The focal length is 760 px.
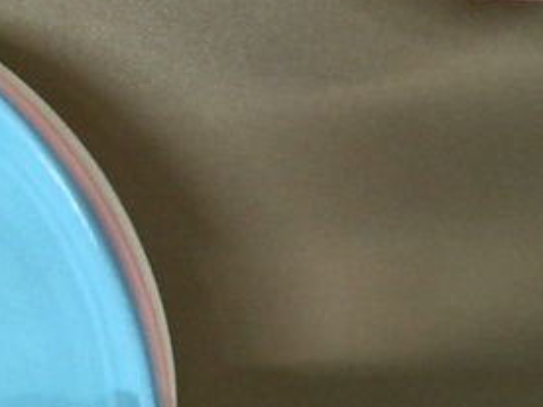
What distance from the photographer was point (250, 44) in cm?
18.1

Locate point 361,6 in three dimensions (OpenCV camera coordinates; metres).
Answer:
(0.020, -0.045, 0.177)

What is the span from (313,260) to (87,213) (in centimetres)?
6.1

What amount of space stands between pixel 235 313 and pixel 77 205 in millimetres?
57

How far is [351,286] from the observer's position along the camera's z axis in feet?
0.619

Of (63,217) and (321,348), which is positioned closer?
(63,217)

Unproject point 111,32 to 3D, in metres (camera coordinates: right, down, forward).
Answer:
(-0.040, -0.042, 0.184)

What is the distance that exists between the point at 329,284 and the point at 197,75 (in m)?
0.060

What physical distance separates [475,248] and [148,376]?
0.268 feet

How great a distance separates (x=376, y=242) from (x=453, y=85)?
1.60 inches

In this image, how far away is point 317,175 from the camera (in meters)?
0.185

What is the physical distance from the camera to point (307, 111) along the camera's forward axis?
0.183 metres

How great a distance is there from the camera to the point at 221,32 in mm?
181

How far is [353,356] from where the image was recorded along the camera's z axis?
0.627ft

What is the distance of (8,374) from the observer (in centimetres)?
18.4

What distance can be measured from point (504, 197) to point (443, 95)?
27 mm

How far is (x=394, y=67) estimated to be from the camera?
0.588ft

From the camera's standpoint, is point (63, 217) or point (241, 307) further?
point (241, 307)

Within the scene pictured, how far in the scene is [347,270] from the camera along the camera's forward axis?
18.8cm

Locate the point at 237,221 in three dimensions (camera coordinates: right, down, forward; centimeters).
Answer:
(-0.9, 0.4, 18.9)
